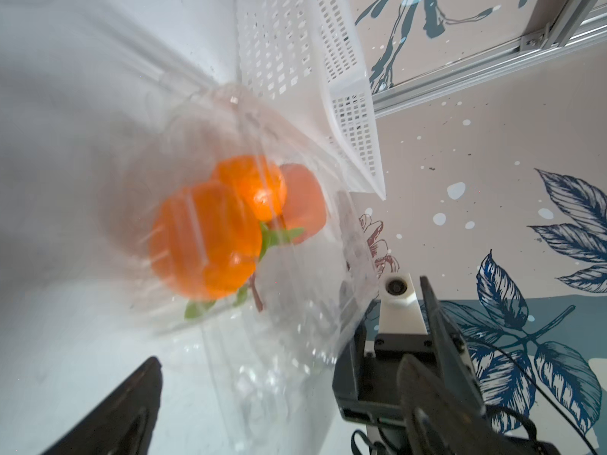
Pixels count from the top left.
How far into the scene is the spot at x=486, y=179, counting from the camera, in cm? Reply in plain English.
The distance from the camera to the spot at x=486, y=179 is 52.9 cm.

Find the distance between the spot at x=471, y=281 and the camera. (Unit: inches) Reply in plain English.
Relative to the camera, the spot at x=471, y=281 sits at a depth of 20.7 in.

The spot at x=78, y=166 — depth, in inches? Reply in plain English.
Along the camera's viewing axis, the spot at x=78, y=166 is 4.8 in out.

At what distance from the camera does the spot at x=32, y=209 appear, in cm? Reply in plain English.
The distance between the lens and the spot at x=32, y=209 is 10.2 cm.

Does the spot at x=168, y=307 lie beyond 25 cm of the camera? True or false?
false

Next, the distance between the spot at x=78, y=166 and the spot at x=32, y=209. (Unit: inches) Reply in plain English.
Measured in 3D, the distance from the spot at x=78, y=166 to the spot at x=32, y=209 is 1.2 in.

